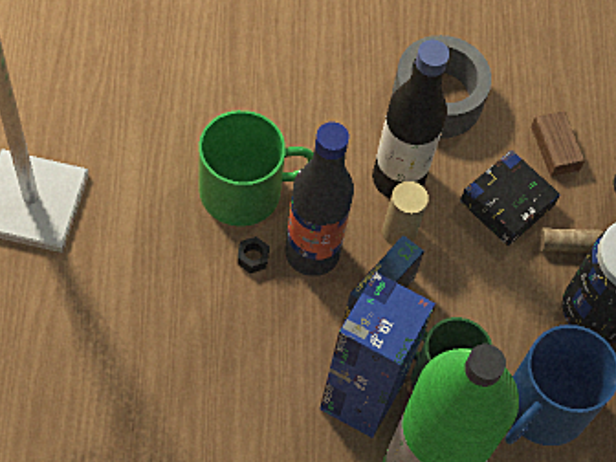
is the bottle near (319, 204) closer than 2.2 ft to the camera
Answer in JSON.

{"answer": false}

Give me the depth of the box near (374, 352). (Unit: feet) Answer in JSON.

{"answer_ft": 3.6}

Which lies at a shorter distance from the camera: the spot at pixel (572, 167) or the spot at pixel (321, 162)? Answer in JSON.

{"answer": "spot at pixel (321, 162)"}

